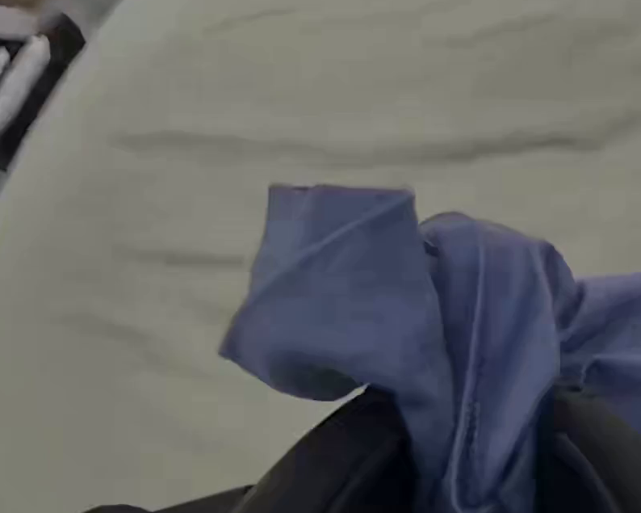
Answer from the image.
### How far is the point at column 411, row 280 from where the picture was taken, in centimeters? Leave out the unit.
9.8

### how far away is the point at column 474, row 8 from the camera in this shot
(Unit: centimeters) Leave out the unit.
32.8

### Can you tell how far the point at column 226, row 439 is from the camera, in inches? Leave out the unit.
11.0

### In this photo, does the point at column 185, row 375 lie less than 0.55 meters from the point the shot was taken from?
yep

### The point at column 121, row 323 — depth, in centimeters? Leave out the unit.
37.1

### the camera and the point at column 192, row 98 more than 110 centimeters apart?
nope

